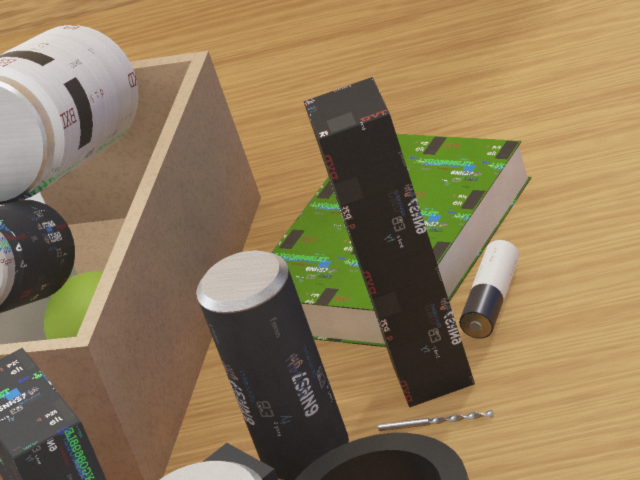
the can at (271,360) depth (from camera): 1.38 m
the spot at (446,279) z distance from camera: 1.53 m
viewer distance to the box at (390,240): 1.40 m
